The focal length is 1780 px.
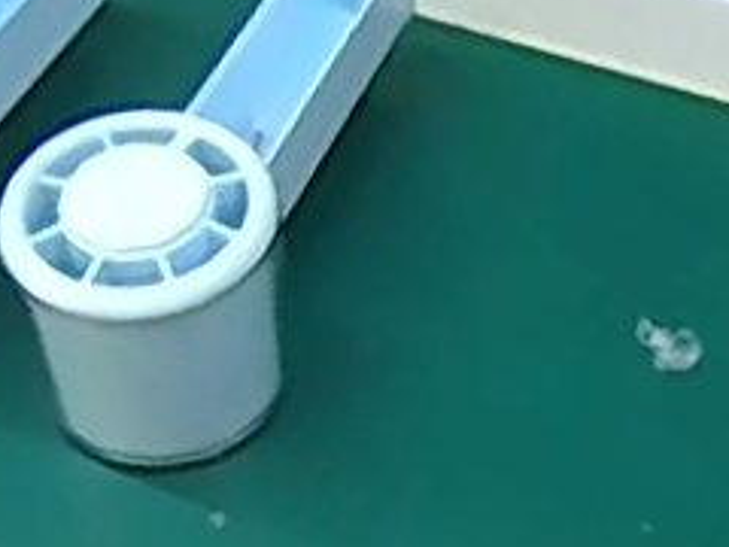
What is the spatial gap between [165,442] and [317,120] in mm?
87

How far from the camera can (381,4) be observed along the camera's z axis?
448mm

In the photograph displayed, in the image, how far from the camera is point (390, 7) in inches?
17.81

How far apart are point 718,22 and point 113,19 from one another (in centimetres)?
16.8

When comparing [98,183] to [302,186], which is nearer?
[98,183]

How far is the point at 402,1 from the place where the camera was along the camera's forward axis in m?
0.462

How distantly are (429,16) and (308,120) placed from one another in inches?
2.85

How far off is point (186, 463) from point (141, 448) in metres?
0.011

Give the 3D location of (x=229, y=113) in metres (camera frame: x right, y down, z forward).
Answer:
(-0.033, -0.039, 0.433)

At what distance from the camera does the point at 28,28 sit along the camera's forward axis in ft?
1.485

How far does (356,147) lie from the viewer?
1.460 ft

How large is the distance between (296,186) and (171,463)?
73 mm

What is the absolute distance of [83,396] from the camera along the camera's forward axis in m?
0.386

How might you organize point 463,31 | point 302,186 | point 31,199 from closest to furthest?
point 31,199
point 302,186
point 463,31

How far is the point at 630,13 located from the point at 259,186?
16.5 cm

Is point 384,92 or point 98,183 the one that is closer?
point 98,183

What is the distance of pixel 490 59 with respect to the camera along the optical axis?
467mm

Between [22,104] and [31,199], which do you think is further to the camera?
[22,104]

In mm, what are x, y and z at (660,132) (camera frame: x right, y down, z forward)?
(75, -36, 453)

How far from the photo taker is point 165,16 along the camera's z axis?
51.1 cm

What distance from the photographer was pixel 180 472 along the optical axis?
397mm

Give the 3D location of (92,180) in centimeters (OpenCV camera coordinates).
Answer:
(-5.7, -2.0, 37.4)

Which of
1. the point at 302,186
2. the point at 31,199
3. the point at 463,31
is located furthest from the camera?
the point at 463,31
